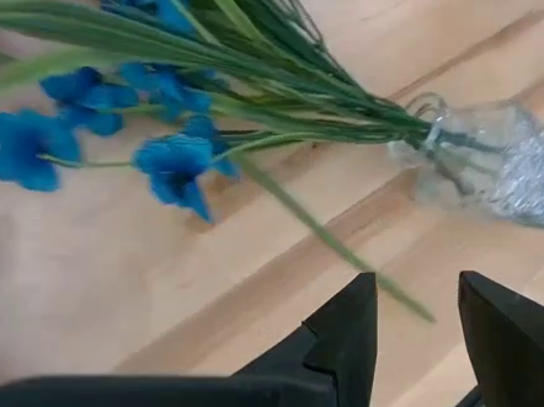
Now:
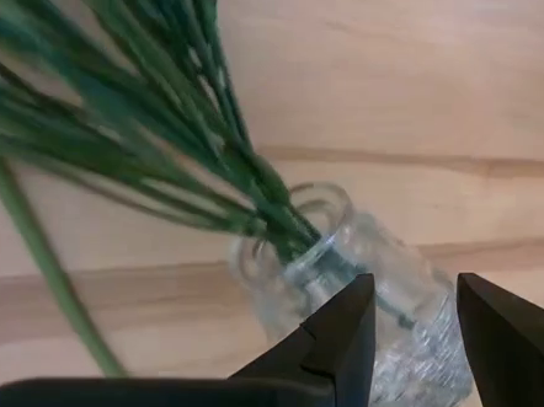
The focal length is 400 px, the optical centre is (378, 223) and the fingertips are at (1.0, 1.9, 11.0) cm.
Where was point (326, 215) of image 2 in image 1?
[432, 111]
